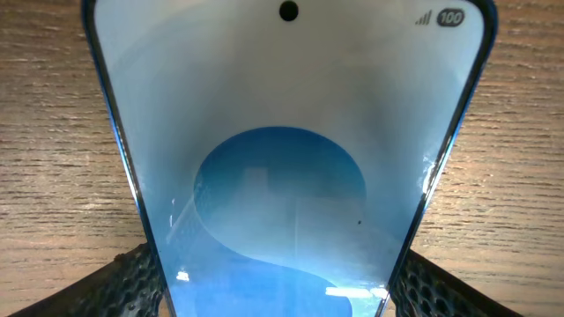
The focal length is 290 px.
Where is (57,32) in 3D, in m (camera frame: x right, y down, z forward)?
(-0.048, -0.027, 0.061)

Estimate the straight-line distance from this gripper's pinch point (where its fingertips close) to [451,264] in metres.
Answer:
0.061

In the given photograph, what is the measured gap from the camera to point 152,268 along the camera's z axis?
0.286 feet

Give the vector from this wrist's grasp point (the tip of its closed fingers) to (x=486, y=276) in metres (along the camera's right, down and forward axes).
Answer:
(0.076, 0.010, 0.009)

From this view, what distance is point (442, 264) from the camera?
0.101 metres

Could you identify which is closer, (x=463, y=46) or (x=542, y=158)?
(x=463, y=46)

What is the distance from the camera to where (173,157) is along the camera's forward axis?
0.068 m

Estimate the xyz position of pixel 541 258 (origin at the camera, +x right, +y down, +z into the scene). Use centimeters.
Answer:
(9.1, 3.5, 9.9)

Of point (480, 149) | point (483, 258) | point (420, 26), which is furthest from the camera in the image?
point (483, 258)

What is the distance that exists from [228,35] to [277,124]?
0.021 m

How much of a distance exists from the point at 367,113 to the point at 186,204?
0.050 meters

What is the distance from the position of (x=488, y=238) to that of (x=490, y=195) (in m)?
0.019

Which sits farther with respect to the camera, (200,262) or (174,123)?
(200,262)

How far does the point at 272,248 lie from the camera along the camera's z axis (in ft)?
0.268

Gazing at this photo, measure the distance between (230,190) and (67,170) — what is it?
0.158 feet

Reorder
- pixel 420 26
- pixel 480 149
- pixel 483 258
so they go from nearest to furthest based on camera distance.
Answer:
pixel 420 26 < pixel 480 149 < pixel 483 258

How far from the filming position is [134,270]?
78 mm

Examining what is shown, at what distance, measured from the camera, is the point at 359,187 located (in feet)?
0.235

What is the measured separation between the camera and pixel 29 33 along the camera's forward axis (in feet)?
0.200

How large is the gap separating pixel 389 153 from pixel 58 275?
12.2cm

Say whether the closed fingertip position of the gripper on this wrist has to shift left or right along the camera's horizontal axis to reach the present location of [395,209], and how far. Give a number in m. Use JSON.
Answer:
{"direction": "right", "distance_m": 0.031}

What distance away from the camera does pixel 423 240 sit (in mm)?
94

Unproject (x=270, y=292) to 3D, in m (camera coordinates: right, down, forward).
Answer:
(-0.004, 0.042, 0.090)

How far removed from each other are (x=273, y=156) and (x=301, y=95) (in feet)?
0.052

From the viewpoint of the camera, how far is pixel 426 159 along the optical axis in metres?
0.067

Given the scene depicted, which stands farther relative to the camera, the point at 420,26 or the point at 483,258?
the point at 483,258
